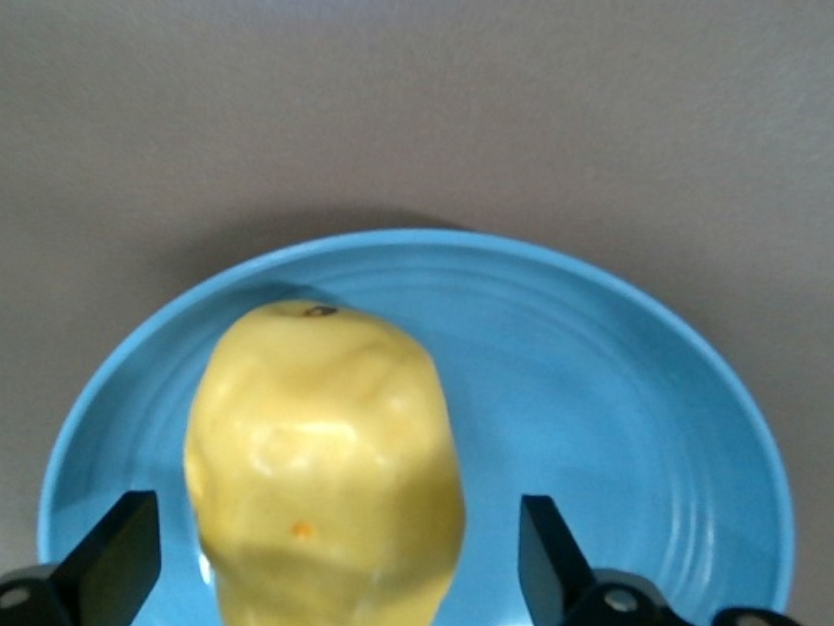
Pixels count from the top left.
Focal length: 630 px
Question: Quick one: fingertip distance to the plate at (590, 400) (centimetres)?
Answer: 7.2 cm.

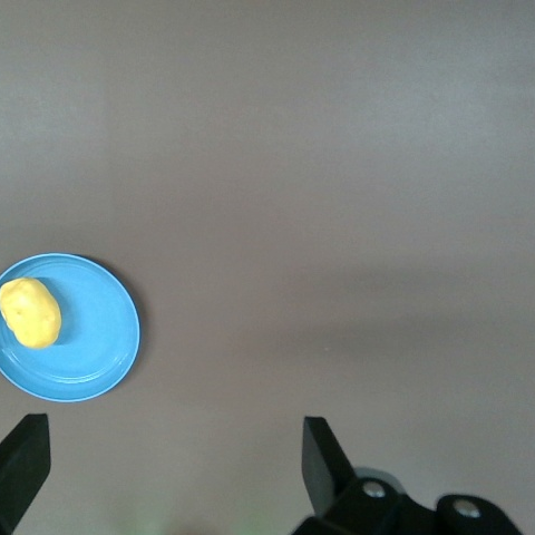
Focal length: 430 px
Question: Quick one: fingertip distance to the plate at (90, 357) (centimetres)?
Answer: 43.6 cm.

